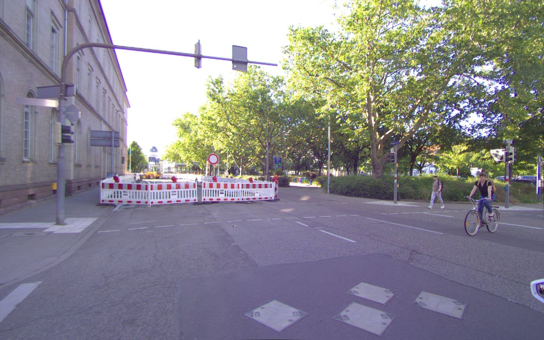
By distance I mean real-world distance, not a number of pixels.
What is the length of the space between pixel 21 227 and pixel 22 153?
593 centimetres

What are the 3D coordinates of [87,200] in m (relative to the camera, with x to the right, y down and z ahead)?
(-9.38, 1.37, 14.05)

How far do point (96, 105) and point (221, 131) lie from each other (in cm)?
2034

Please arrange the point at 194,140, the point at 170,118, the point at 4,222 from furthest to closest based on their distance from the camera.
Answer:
the point at 170,118
the point at 194,140
the point at 4,222

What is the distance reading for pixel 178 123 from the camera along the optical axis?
242 feet

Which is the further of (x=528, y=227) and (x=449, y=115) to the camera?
(x=449, y=115)

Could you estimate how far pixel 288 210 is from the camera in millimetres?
11753

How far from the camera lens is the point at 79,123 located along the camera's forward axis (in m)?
18.1

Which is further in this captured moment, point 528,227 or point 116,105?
point 116,105

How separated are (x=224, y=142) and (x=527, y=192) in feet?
116

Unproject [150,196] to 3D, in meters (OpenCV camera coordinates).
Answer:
(-8.49, 1.61, 19.17)

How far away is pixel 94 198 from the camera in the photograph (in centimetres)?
1518

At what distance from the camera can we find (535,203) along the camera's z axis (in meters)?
15.8

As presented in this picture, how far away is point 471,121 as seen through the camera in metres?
27.3

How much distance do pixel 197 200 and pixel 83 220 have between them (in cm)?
754

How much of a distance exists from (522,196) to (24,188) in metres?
29.0

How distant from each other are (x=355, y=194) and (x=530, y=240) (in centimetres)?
1330

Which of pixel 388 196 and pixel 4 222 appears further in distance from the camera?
pixel 388 196

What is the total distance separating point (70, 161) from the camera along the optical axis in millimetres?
15841

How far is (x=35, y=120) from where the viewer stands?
12028 millimetres

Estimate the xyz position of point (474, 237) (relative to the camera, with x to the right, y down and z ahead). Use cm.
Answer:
(503, 158, 700)

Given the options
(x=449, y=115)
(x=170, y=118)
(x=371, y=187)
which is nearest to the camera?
(x=371, y=187)

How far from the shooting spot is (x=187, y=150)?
63.5 metres
